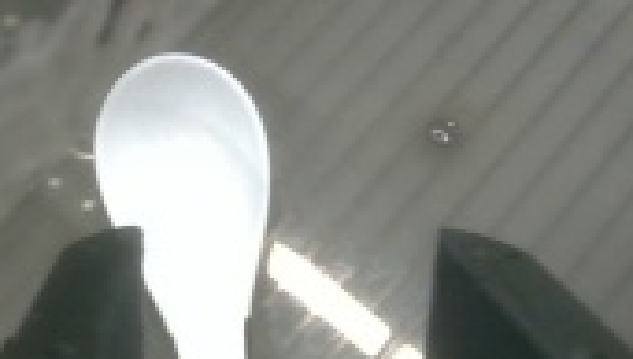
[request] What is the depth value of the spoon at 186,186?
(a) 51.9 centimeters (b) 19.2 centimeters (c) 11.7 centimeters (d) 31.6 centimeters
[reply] (b) 19.2 centimeters
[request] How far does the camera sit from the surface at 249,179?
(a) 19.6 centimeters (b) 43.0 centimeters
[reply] (a) 19.6 centimeters
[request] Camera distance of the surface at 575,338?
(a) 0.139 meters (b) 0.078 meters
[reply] (b) 0.078 meters
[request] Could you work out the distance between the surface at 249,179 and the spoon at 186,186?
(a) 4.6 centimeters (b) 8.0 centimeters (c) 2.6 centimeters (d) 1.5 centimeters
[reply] (d) 1.5 centimeters
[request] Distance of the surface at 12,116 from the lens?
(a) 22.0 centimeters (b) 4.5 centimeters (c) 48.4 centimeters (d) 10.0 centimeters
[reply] (a) 22.0 centimeters
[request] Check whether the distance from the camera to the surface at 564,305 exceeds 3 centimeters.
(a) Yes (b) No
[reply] (a) Yes
